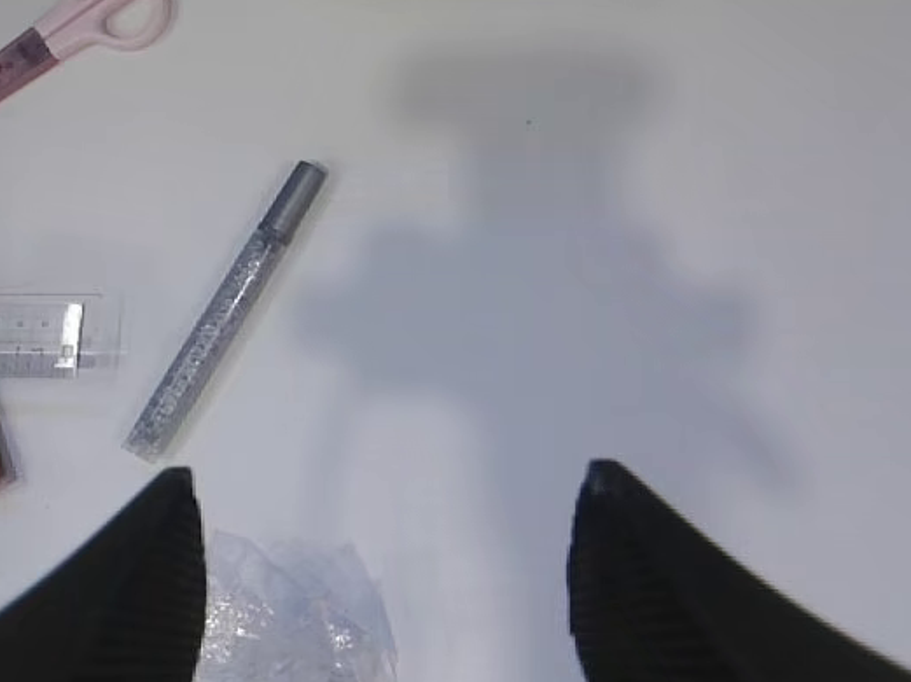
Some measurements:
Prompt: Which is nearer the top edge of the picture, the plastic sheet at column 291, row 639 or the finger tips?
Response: The finger tips.

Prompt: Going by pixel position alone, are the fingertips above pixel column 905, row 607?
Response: Yes.

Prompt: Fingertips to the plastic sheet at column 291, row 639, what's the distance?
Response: 21.6 centimetres.

